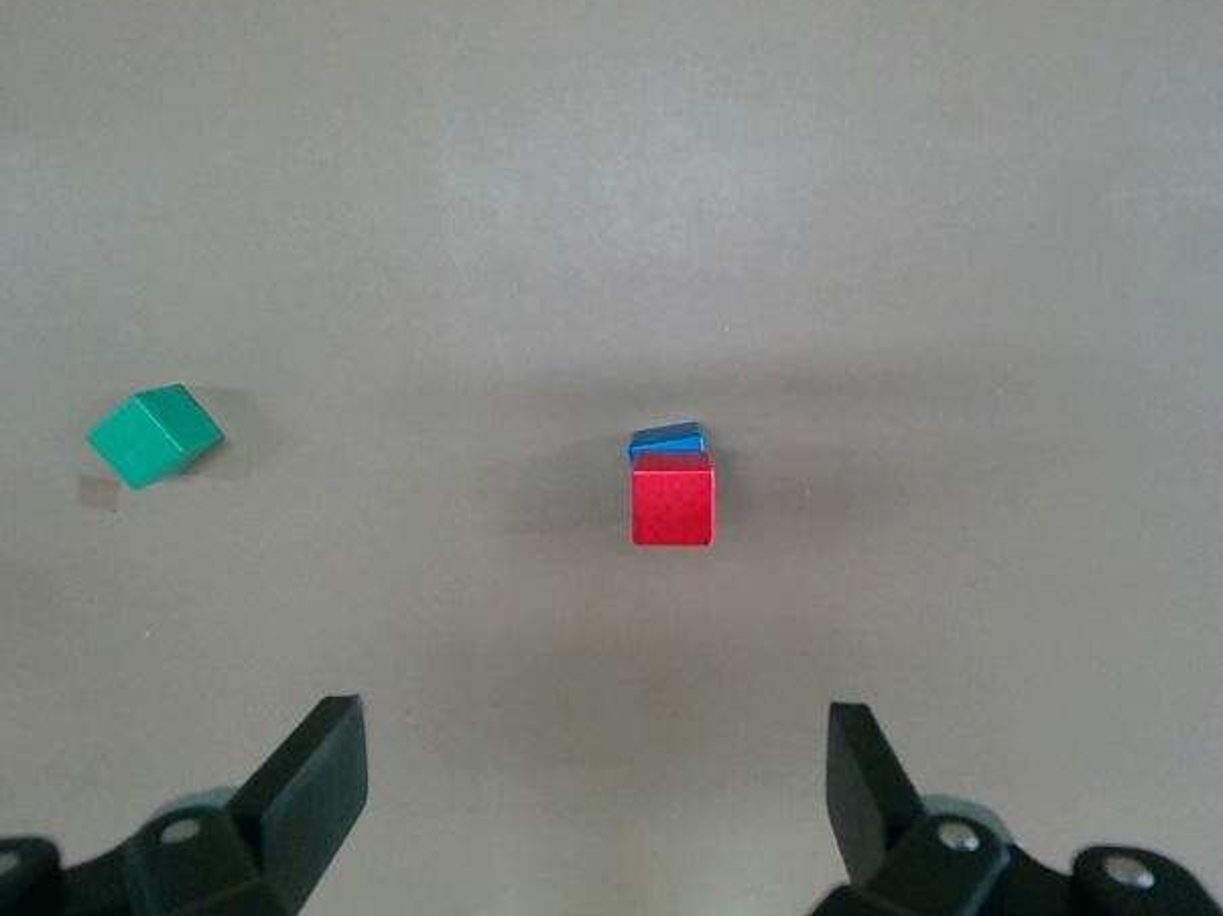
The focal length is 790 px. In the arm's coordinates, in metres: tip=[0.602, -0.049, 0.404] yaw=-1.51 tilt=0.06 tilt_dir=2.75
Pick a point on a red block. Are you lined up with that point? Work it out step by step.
Red block: at (675, 490)
Going straight down, the gripper lands at: (650, 417)
Offset right in the image ~ 0.017 m
Offset up in the image ~ -0.029 m
Image right, in the arm's axes = (cos(yaw), sin(yaw)) = (cos(-1.51), sin(-1.51)) = (0.061, -0.998)
Image up, in the arm's axes = (-sin(yaw), cos(yaw)) = (0.998, 0.061)
Move = offset right * image right + offset up * image up = 0.017 * (0.061, -0.998) + (-0.029) * (0.998, 0.061) = (-0.028, -0.019) m
New position = tip + move = (0.602, -0.049) + (-0.028, -0.019) = (0.574, -0.068) m
Length of the move = sqrt((-0.028)**2 + (-0.019)**2) = 0.034 m
Lined up (within 0.02 m)? 0.034 >= 0.02, so no
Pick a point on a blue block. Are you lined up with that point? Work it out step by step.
Blue block: at (683, 437)
Going straight down, the gripper lands at: (650, 417)
Offset right in the image ~ 0.023 m
Offset up in the image ~ -0.007 m
Image right, in the arm's axes = (cos(yaw), sin(yaw)) = (cos(-1.51), sin(-1.51)) = (0.061, -0.998)
Image up, in the arm's axes = (-sin(yaw), cos(yaw)) = (0.998, 0.061)
Move = offset right * image right + offset up * image up = 0.023 * (0.061, -0.998) + (-0.007) * (0.998, 0.061) = (-0.006, -0.023) m
New position = tip + move = (0.602, -0.049) + (-0.006, -0.023) = (0.596, -0.072) m
Length of the move = sqrt((-0.006)**2 + (-0.023)**2) = 0.024 m
Lined up (within 0.02 m)? 0.024 >= 0.02, so no
